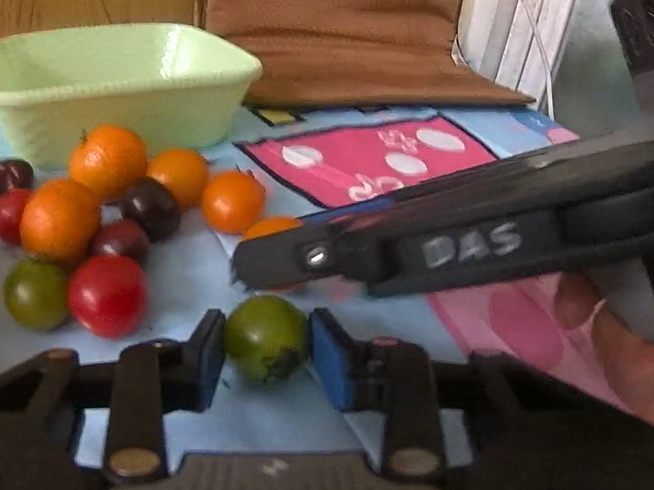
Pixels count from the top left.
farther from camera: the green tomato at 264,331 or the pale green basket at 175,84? pale green basket
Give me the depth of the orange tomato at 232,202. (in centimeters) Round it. 21
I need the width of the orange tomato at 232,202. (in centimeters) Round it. 3
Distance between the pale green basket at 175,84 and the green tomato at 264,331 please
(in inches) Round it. 6
